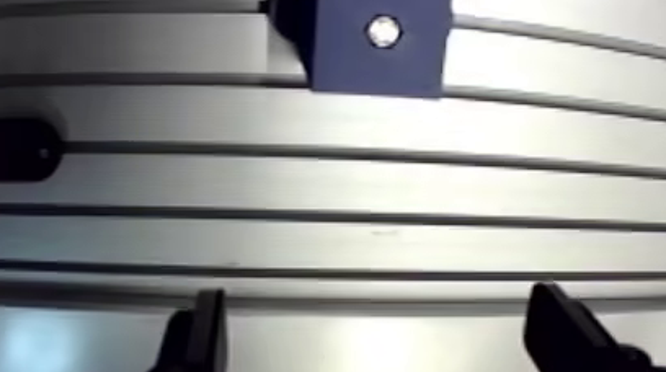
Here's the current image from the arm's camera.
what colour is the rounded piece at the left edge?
The rounded piece at the left edge is black.
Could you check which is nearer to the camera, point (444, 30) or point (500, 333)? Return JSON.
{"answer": "point (444, 30)"}
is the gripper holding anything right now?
No, nothing between the fingers
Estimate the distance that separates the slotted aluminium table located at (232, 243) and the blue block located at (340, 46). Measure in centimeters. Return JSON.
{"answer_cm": 18.9}
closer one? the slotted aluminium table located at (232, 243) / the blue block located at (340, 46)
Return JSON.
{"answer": "blue block"}
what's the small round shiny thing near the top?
Looks like a bolt or screw head
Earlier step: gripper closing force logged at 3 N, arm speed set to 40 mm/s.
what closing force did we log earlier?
The logged closing force was 3 N.
